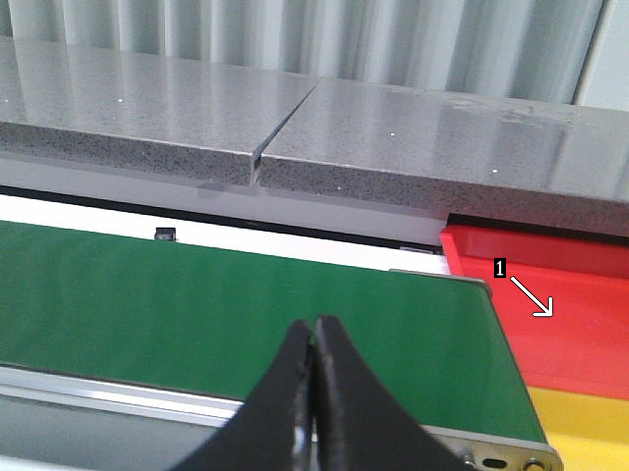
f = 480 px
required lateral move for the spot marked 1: right
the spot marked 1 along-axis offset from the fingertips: 31 cm
